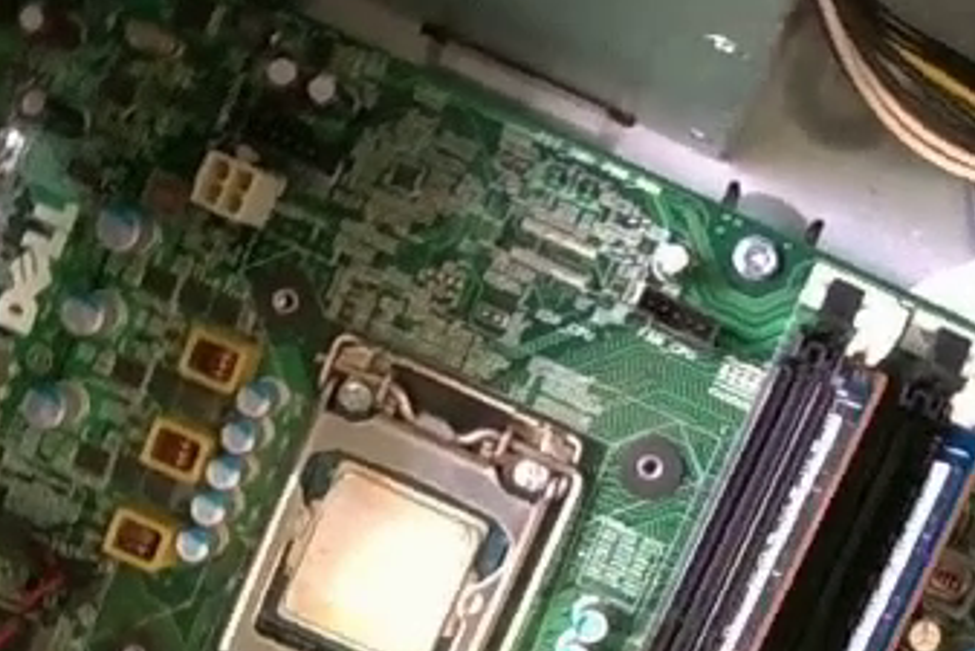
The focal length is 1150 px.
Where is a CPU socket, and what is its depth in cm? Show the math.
Position in the image: (426, 513)
Opposite edges: (279, 509), (531, 604)
Size in pixels = √((531 - 279)² + (604 - 509)²) = 269 px
True size ≈ 5.0 cm
Distance from the camera = focal length × true size / size in pixels = 1150 × 5.0 / 269 = 21.4 cm
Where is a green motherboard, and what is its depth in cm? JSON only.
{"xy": [175, 232], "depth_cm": 21.3}
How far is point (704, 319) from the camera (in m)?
0.205
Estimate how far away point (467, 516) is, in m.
0.212
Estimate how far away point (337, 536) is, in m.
0.212
